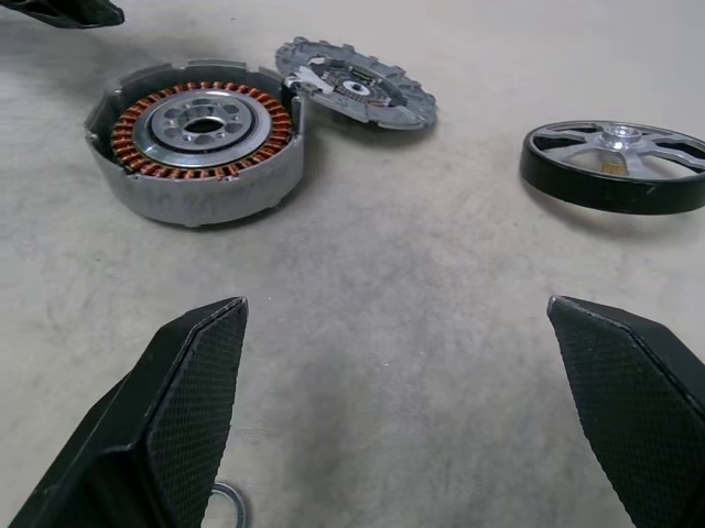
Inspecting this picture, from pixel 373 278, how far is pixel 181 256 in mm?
69

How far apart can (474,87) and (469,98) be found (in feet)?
0.041

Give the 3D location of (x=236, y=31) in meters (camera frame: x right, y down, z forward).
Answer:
(-0.067, -0.142, 0.261)

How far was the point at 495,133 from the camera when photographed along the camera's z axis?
210 mm

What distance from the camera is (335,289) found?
0.148 metres

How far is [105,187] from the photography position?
0.175 meters

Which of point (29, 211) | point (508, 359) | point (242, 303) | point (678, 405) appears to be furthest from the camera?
point (29, 211)

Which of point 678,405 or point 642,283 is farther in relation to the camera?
point 642,283

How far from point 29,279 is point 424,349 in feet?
0.444

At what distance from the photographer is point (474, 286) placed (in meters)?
0.153

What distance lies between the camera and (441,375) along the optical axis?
13.2 centimetres

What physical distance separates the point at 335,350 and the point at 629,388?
0.265ft

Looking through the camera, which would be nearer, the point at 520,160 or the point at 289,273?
the point at 289,273

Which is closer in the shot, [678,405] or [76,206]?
[678,405]

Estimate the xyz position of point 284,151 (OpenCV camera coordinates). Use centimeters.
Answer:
(-2.3, -4.2, 16.2)

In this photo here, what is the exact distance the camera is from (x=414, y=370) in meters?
0.132

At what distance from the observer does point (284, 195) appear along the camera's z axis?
0.173m

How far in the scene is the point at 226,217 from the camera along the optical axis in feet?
0.529

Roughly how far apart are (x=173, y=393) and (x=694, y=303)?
0.575ft

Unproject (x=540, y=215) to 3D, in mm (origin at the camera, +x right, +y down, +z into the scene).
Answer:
(80, -20, 178)

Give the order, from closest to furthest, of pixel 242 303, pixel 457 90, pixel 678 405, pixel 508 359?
pixel 678 405 → pixel 242 303 → pixel 508 359 → pixel 457 90

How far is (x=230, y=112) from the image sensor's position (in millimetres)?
184

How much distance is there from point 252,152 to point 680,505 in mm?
156
